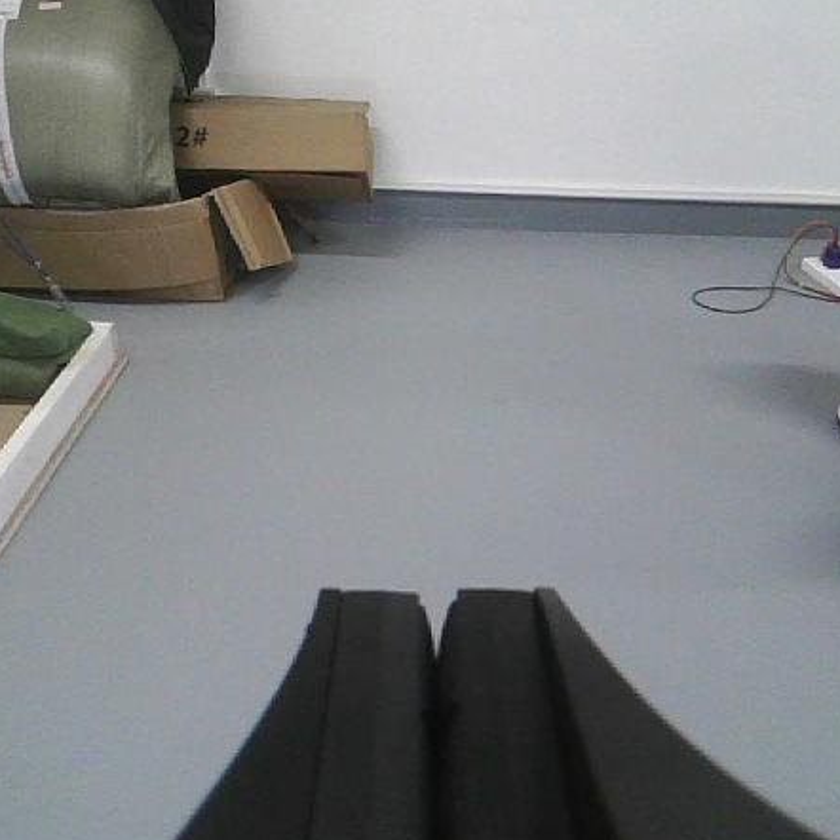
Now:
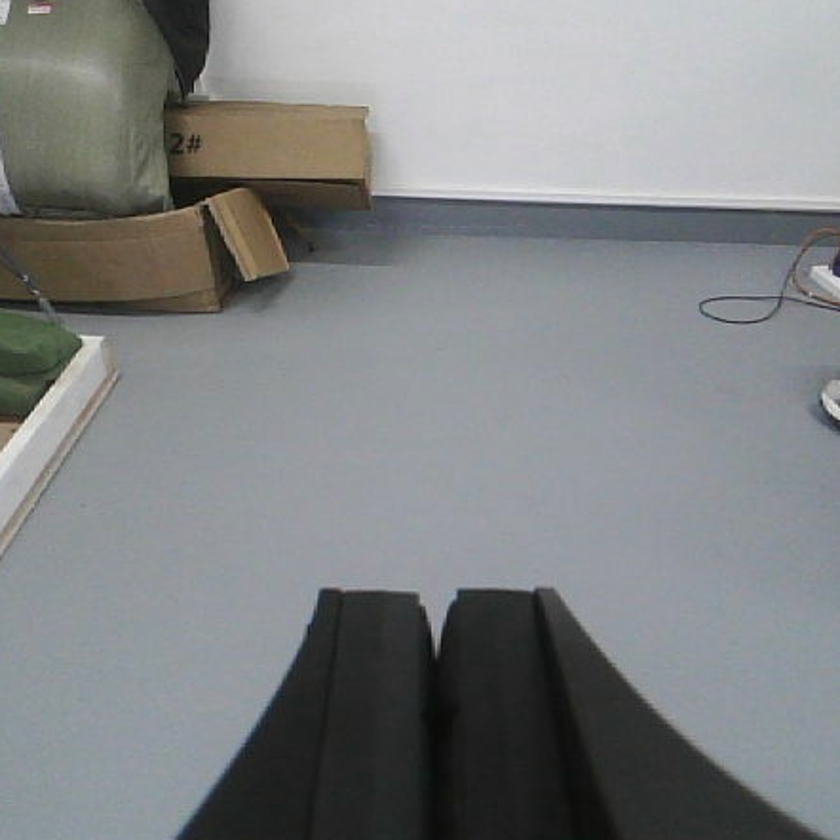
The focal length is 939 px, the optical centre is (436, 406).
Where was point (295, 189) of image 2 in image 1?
[298, 181]
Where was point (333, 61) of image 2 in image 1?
[335, 57]
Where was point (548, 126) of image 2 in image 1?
[545, 121]
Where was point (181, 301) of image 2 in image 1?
[187, 290]
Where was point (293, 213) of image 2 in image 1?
[296, 205]
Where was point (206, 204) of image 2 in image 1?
[211, 195]
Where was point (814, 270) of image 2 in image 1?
[805, 262]
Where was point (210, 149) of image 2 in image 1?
[215, 142]
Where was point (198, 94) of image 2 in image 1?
[203, 88]
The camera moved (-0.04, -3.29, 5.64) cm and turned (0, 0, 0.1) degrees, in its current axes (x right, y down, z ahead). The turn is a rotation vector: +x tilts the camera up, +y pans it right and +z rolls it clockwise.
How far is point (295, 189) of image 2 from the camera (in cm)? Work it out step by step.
Same point in image 1: (298, 181)
Lens distortion: small
With the camera's turn undone = (298, 181) rotated by (0, 0, -0.1) degrees = (298, 181)
Parallax in y = 181 - 189 = -8 px, too small to triangulate
Depth by eye ≈ 236.2 cm
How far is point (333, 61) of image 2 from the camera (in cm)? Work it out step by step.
Same point in image 1: (335, 57)
Lens distortion: small
With the camera's turn undone = (335, 57) rotated by (0, 0, -0.1) degrees = (334, 57)
Parallax in y = 57 - 61 = -4 px, too small to triangulate
Depth by eye ≈ 249.7 cm
